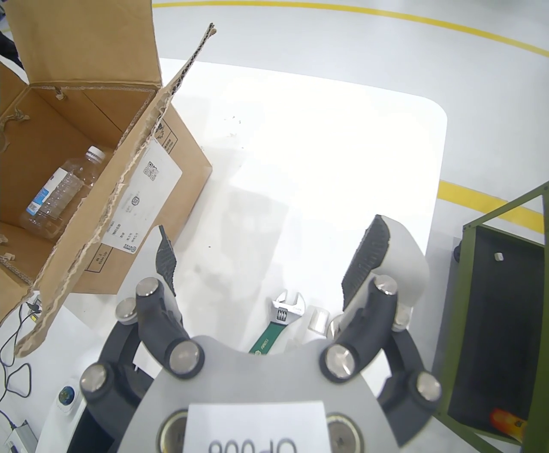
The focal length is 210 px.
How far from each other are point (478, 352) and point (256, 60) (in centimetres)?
189.9

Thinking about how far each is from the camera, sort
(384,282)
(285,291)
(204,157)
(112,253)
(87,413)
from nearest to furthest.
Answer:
1. (384,282)
2. (112,253)
3. (285,291)
4. (204,157)
5. (87,413)

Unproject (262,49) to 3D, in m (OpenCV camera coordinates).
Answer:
(-0.033, -1.216, 1.446)

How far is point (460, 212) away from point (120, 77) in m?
1.205

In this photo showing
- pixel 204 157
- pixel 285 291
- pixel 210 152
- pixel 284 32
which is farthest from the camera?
pixel 284 32

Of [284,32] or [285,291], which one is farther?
[284,32]

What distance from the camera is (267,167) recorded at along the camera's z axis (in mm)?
357

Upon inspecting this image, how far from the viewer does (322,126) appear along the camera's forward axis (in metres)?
0.370

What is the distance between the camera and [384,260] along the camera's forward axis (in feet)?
0.264

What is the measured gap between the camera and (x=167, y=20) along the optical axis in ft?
6.036

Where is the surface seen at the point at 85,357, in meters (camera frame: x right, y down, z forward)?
(-0.514, 0.399, 0.540)

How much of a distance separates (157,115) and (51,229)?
1.235ft

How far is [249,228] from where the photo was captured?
1.054 ft

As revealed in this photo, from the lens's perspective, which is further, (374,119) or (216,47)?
(216,47)

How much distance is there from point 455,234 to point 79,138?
1267 mm

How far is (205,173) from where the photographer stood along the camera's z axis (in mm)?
356

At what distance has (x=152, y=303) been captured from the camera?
75 mm

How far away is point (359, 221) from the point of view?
0.298 metres

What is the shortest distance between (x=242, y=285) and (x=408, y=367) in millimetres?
243

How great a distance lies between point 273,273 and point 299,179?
0.509 feet

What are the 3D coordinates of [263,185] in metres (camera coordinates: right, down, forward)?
(-0.007, -0.054, 0.346)

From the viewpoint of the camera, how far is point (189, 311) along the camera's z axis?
0.289 m
